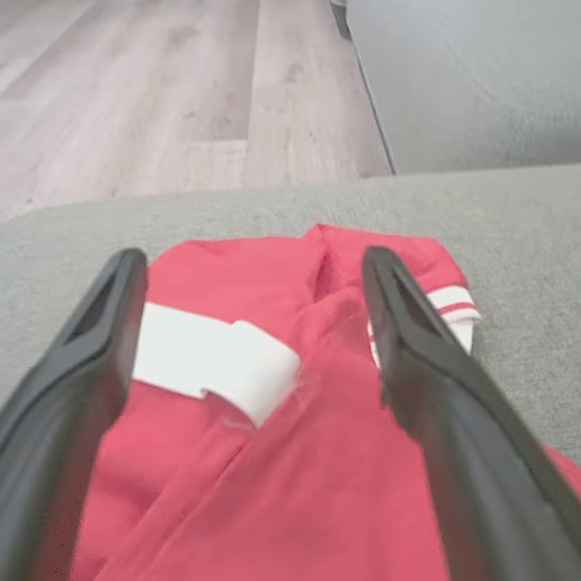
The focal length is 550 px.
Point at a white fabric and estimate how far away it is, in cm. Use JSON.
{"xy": [203, 355], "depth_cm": 16.8}
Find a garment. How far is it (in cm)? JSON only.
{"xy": [278, 509], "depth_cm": 15.0}
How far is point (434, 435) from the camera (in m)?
0.074
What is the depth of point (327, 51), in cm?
161.5
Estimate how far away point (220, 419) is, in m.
0.158
